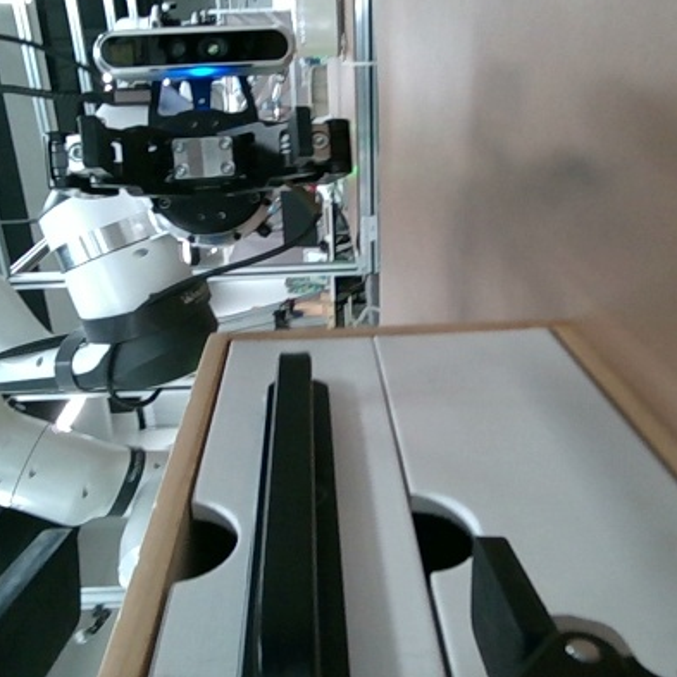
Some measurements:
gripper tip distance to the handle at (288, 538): 0.02 m.
